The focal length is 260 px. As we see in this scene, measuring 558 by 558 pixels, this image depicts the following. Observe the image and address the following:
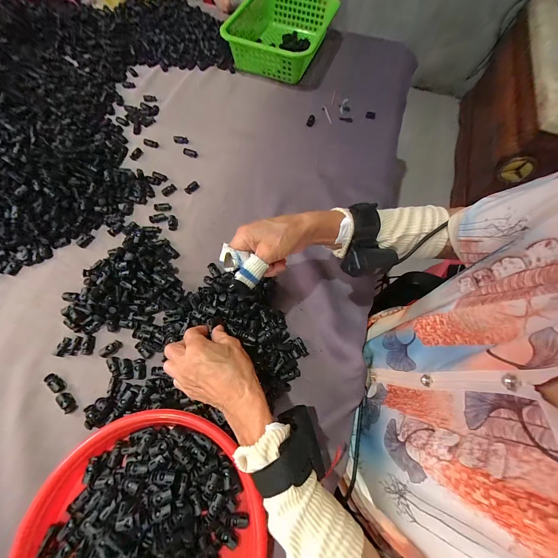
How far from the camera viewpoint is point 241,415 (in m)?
0.252

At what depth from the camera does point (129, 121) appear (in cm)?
55.7

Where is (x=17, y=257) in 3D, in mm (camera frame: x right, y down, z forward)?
(-423, -35, 418)

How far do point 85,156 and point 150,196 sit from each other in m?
0.137

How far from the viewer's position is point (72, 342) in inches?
14.59

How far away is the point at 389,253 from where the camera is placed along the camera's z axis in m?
0.334

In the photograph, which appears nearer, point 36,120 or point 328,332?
point 328,332

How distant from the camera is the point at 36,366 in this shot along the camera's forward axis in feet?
1.185

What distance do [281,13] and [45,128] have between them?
680mm

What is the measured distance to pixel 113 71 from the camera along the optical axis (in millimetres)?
610

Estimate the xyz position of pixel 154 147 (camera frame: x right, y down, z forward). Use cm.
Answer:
(-25.8, -27.3, 53.4)

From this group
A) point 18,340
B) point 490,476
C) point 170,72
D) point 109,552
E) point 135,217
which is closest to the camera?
point 490,476

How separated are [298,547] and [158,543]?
0.555ft

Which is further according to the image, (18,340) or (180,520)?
(18,340)

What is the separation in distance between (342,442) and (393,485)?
8.6 centimetres

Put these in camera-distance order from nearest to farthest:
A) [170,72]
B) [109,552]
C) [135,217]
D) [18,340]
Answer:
[109,552], [18,340], [135,217], [170,72]

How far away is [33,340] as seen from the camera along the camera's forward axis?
374 mm

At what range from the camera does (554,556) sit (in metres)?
0.143

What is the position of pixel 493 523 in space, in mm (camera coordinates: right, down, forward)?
(145, 166, 175)

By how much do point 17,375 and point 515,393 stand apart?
0.563 metres

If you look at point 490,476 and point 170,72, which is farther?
point 170,72

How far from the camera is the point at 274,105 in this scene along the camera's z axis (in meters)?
0.642

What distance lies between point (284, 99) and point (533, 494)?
2.484 feet
